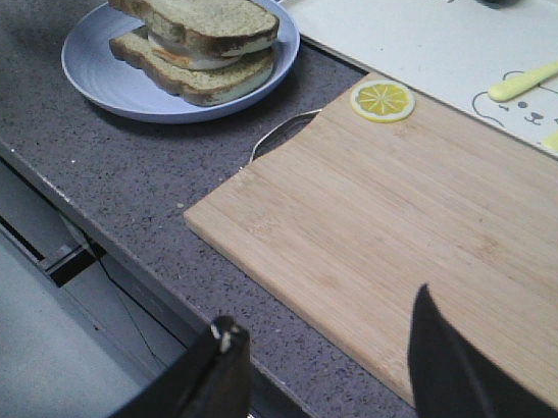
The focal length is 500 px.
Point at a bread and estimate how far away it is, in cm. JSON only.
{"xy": [202, 88], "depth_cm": 45.5}
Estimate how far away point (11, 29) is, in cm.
55.1
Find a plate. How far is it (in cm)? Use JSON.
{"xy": [116, 86], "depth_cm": 48.6}
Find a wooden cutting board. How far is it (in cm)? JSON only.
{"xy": [361, 212], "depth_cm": 37.6}
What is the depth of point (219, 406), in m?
0.081
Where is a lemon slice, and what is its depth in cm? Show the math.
Position in the image: (384, 101)
Endpoints: (350, 100), (414, 100)
Span in pixels = 414 − 350 = 64 px
True span ≈ 5.8 cm
Depth = focal length × true span ÷ span in pixels = 500 × 5.8 ÷ 64 = 45.3 cm
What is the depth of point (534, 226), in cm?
37.0
